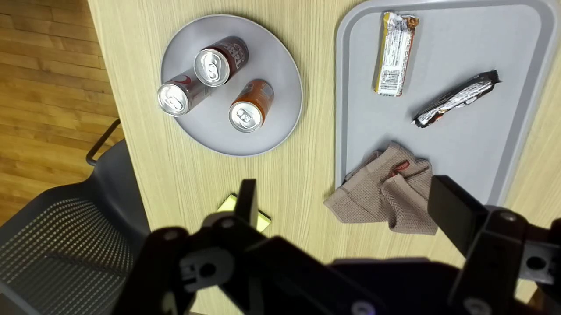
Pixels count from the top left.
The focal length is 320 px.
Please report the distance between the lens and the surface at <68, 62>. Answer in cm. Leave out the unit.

145.2

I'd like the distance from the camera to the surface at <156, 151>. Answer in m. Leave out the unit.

0.694

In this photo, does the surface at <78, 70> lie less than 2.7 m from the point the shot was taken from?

Yes.

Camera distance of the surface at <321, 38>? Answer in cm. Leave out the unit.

51.6

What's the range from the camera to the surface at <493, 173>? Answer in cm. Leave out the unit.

57.8

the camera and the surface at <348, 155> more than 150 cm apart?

No.

